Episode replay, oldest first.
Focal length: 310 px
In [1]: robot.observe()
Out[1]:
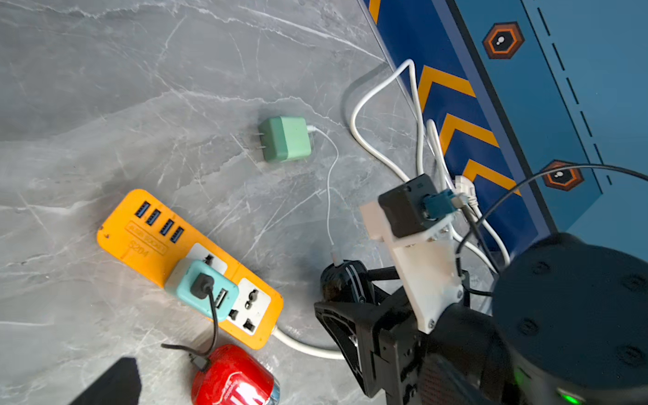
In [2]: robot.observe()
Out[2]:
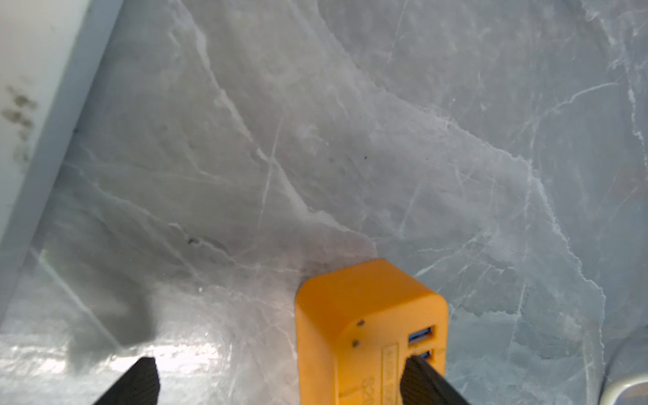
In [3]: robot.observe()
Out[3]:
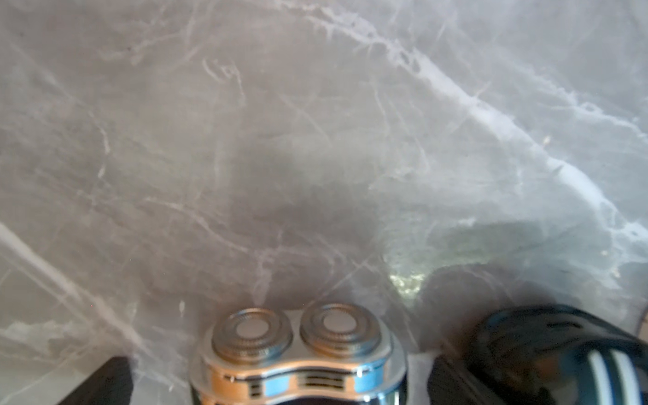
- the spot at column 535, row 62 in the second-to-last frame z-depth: 6.6 in.
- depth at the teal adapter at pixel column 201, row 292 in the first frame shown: 7.1 in.
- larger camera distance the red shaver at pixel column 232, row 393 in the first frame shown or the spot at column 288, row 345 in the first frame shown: The spot at column 288, row 345 in the first frame shown.
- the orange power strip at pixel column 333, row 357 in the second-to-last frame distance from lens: 4.0 in.
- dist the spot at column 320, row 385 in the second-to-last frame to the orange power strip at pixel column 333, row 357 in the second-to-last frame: 0.8 in.
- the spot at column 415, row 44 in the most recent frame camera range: 3.7 in.
